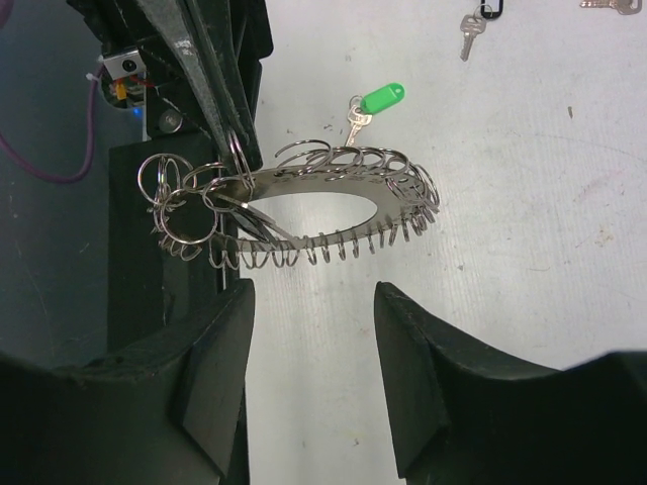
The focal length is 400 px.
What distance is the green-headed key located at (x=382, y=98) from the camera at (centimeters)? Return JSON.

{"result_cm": 41.6}

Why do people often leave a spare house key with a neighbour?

So that they can still get in if they lose their own key or lock themselves out.

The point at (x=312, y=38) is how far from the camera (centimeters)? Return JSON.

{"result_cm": 45.3}

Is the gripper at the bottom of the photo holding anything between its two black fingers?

No, its two fingers are apart with nothing between them.

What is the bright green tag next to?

The green tag is next to a small silver key, joined to it by a ring.

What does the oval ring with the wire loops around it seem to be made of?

Shiny metal

